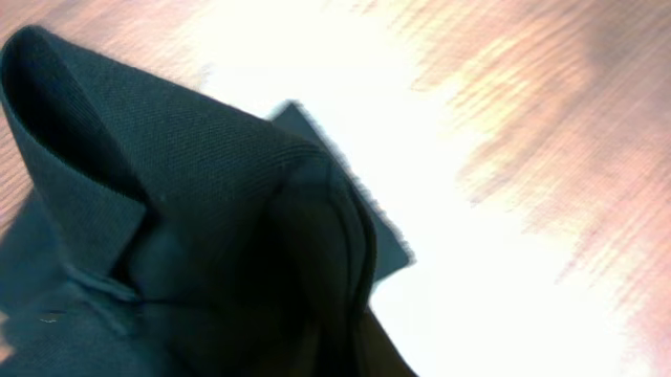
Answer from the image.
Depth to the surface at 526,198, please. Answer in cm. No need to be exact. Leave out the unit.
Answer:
27
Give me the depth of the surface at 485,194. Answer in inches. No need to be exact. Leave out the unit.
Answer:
10
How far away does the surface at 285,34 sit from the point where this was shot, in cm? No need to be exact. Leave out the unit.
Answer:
24
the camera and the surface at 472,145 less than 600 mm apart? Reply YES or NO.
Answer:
YES
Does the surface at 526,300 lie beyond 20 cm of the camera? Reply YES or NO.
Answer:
YES
